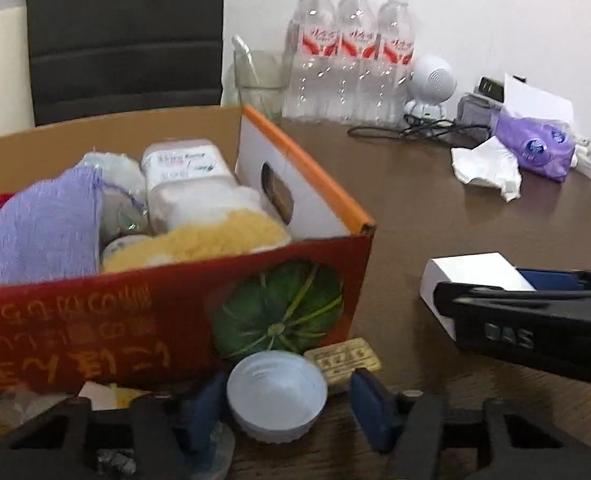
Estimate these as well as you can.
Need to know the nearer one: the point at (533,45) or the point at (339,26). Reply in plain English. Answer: The point at (339,26) is closer.
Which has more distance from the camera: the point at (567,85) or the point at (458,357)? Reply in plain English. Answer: The point at (567,85).
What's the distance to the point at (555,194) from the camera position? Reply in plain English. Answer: Roughly 459 mm from the viewpoint.
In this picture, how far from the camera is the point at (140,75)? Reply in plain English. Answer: The depth is 406 mm.
